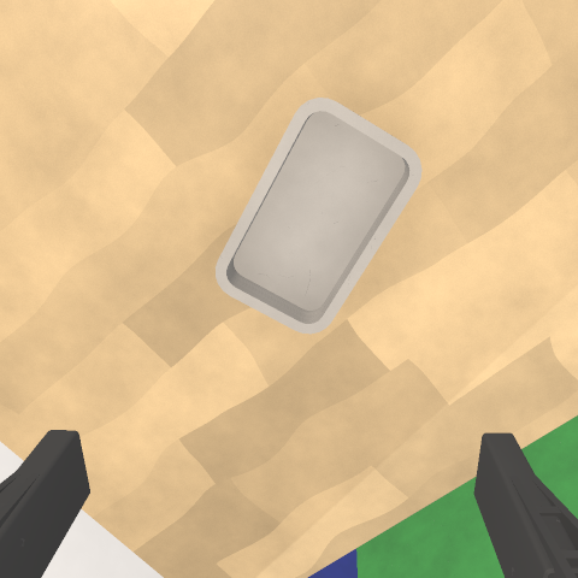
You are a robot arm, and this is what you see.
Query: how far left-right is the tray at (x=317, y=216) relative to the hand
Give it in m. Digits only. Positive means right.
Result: 0.006
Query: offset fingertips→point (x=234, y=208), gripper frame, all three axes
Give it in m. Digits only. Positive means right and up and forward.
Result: (-0.054, 0.007, 0.265)
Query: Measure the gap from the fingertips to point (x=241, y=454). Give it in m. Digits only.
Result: 0.339
